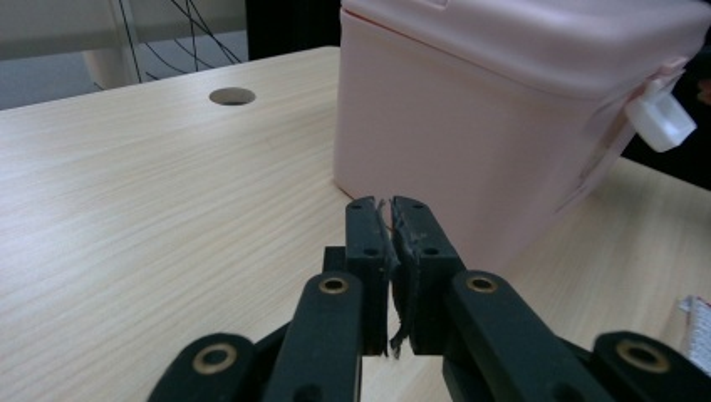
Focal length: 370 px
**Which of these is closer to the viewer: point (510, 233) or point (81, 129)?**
point (510, 233)

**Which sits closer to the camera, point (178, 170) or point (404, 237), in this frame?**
point (404, 237)

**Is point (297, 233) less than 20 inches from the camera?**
Yep

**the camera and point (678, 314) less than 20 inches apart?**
Yep

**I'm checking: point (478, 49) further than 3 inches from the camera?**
Yep

